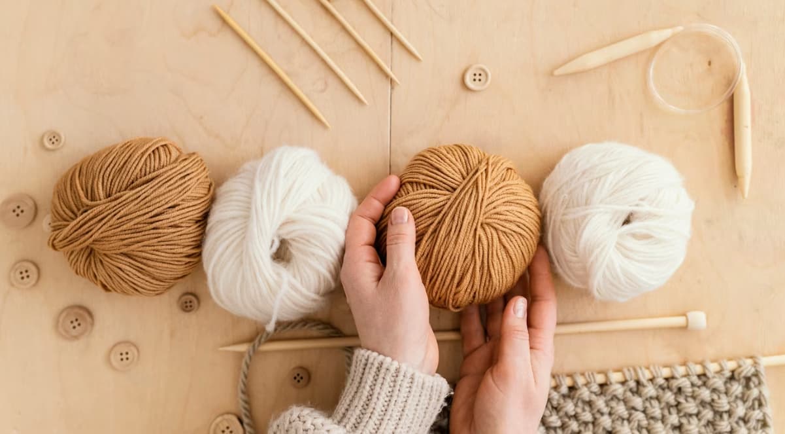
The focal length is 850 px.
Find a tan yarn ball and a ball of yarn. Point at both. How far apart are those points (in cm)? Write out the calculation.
Tan yarn ball: pixel (467, 223), depth: about 54.2 cm
Ball of yarn: pixel (277, 235), depth: about 55.4 cm
Difference across the image: about 12.3 cm
Depth difference = 55.4 - 54.2 = 1.2 cm
Straight-line distance = sqrt(difference across the image^2 + depth difference^2) = sqrt(12.3^2 + 1.2^2) = 12.4 cm
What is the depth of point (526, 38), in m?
0.63
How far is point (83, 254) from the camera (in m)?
0.57
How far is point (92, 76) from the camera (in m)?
0.62
